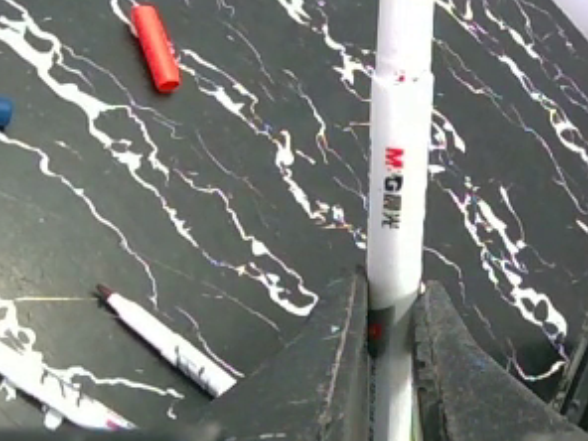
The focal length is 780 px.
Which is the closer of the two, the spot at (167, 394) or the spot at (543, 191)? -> The spot at (167, 394).
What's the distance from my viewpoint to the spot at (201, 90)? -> 38.9 centimeters.
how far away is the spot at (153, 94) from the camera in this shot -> 37.4 centimeters.
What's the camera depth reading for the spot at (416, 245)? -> 13.3 centimeters.
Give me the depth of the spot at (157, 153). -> 36.1 centimeters.
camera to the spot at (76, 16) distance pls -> 37.0 centimeters.
